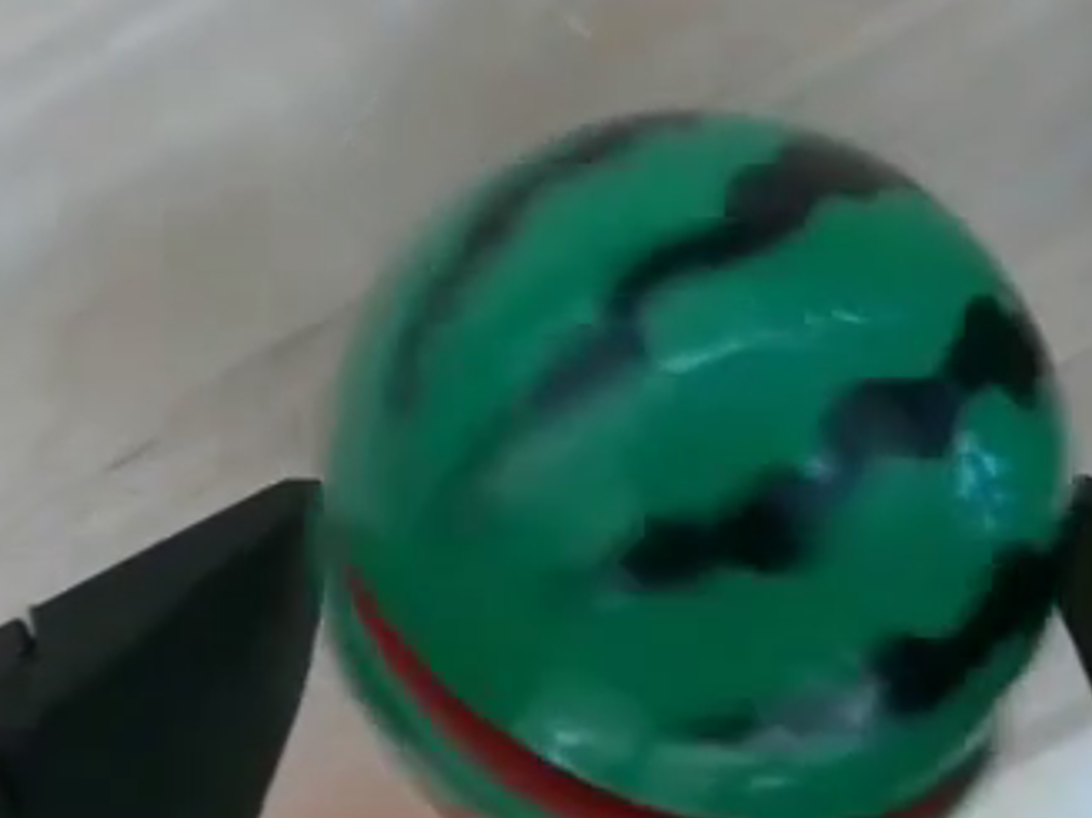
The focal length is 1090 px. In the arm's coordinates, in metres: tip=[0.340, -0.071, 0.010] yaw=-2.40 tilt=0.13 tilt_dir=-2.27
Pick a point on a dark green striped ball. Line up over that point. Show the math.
Dark green striped ball: pixel (692, 485)
Where the gripper would land: (699, 535)
Gap right in the picture ≈ -0.006 m
Gap up in the picture ≈ 0.017 m
Picture right, in the arm's axes = (cos(yaw), sin(yaw)) = (cos(-2.40), sin(-2.40)) = (-0.737, -0.675)
Picture up, in the arm's axes = (-sin(yaw), cos(yaw)) = (0.675, -0.737)
Move = gap right × picture right + gap up × picture up = -0.006 × (-0.737, -0.675) + 0.017 × (0.675, -0.737) = (0.016, -0.008) m
New position = tip + move = (0.340, -0.071) + (0.016, -0.008) = (0.356, -0.079) m
Length of the move = √(0.016² + (-0.008)²) = 0.018 m
Lined up to begin with (within 0.02 m)? 0.018 < 0.02, so yes
